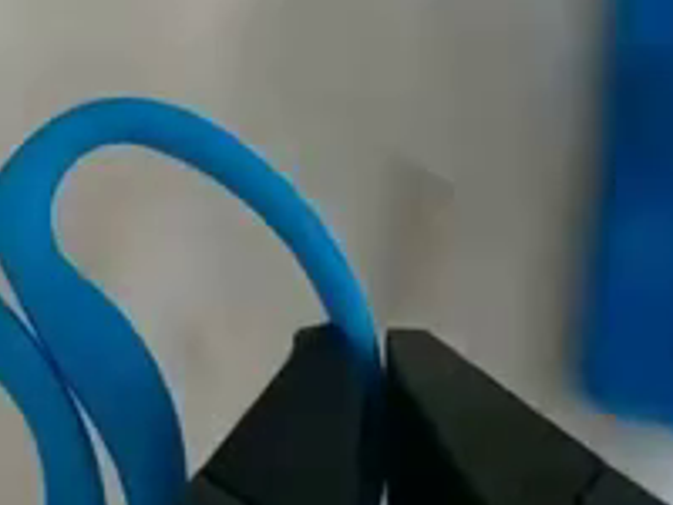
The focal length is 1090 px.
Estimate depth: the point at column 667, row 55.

23.2 cm

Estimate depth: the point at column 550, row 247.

23.4 cm

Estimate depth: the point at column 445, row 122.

22.1 cm

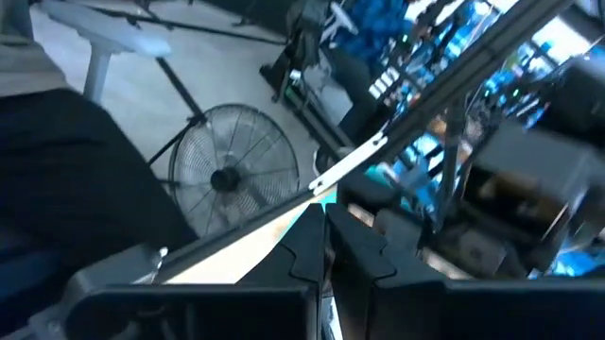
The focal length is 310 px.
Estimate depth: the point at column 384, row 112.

167.0 cm

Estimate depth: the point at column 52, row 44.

137.9 cm

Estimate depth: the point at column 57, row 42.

141.0 cm

